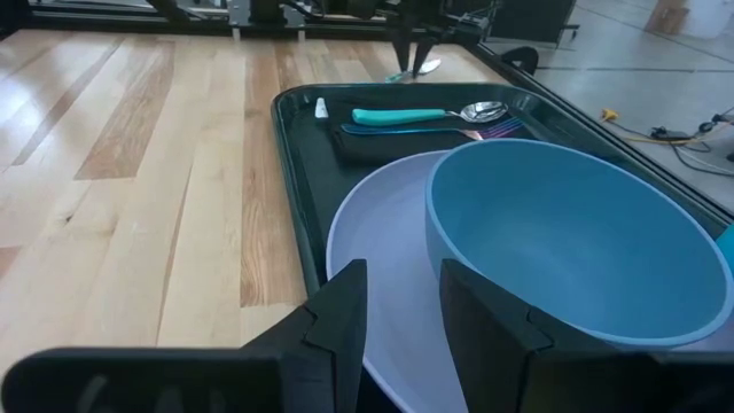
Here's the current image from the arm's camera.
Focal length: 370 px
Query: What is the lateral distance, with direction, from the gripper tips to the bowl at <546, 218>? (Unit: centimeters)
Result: 12.3 centimeters to the right, roughly.
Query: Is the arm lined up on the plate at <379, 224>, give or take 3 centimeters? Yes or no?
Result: No
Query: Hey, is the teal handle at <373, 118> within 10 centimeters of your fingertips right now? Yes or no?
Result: No
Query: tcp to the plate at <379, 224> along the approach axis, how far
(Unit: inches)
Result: Approx. 6.7 inches.
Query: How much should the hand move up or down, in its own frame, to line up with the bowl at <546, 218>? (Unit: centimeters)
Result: Shift 5.0 centimeters down.
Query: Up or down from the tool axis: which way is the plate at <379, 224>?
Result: Move the gripper down.
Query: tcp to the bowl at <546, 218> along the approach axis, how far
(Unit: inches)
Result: Still 6.4 inches.
